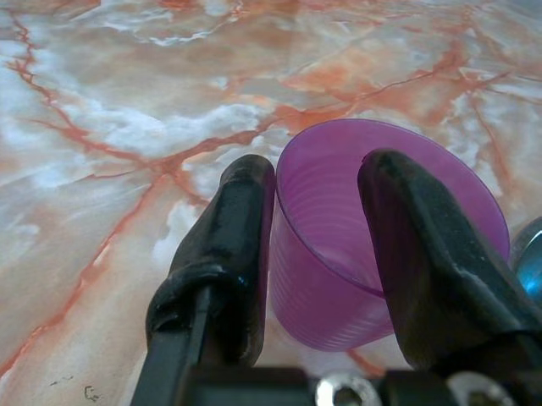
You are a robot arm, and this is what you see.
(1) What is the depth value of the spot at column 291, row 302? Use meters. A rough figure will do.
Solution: 0.13 metres
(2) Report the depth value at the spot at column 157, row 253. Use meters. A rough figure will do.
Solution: 0.18 metres
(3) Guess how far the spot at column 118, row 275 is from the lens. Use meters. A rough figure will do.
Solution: 0.17 metres
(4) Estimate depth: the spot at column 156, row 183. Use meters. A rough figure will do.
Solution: 0.22 metres
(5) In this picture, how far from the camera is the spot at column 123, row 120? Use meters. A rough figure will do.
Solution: 0.26 metres
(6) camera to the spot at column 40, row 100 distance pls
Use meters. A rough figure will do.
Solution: 0.27 metres
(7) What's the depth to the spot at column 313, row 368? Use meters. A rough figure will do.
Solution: 0.14 metres
